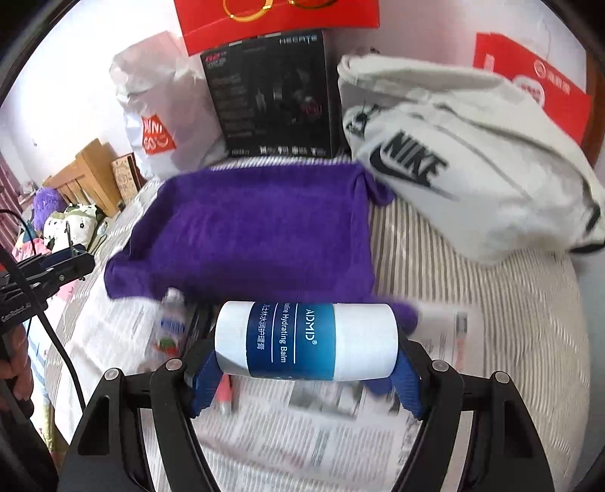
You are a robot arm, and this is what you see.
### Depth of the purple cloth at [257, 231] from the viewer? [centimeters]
Seen from the camera, the purple cloth at [257, 231] lies at a depth of 28.5 centimeters.

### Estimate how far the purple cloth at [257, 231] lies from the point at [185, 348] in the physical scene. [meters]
The point at [185, 348] and the purple cloth at [257, 231] sit about 0.164 meters from each other.

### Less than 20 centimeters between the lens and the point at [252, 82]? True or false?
False

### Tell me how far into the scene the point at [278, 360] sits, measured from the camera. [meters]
From the lens, the point at [278, 360] is about 0.081 meters away.

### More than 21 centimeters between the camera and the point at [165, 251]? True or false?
True

